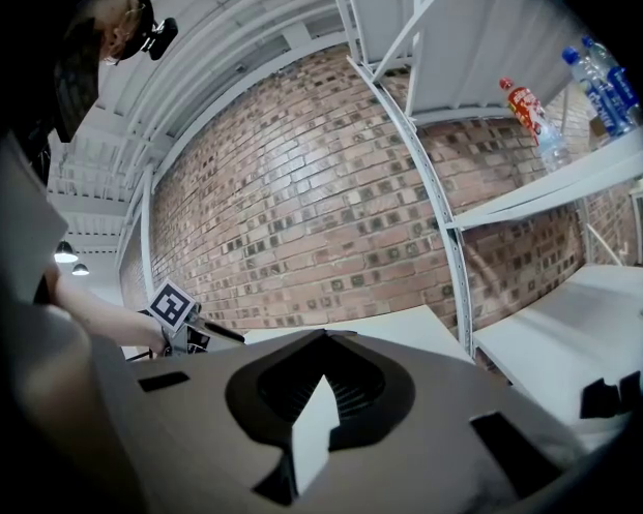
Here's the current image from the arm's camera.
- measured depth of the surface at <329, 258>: 0.596 m.
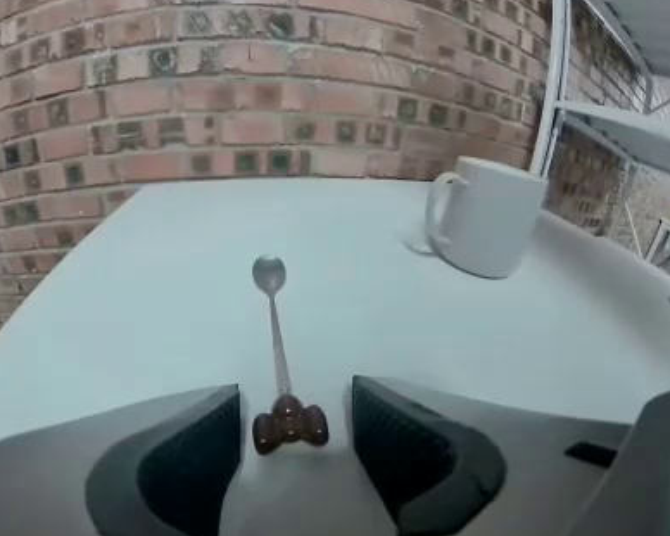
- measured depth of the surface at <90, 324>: 0.127 m.
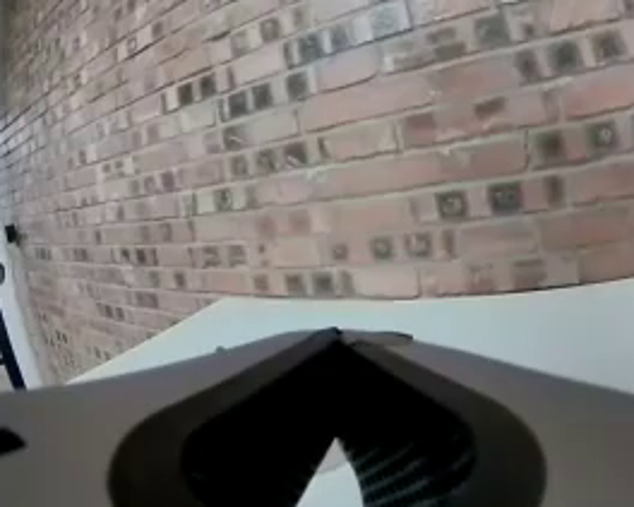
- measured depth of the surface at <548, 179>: 0.448 m.
